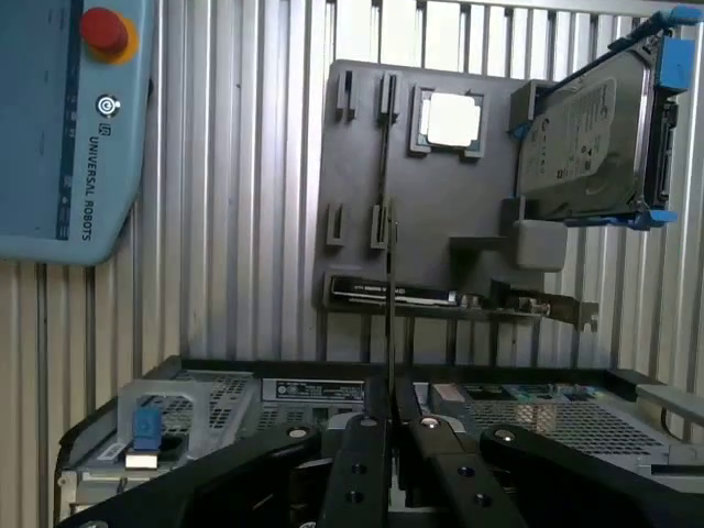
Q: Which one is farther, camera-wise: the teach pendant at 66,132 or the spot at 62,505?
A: teach pendant at 66,132
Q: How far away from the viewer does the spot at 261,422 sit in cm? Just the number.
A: 33.4
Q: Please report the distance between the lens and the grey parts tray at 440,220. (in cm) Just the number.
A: 38.1
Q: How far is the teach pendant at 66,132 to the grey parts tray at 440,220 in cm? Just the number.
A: 30.6
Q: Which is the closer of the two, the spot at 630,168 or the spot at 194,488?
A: spot at 194,488
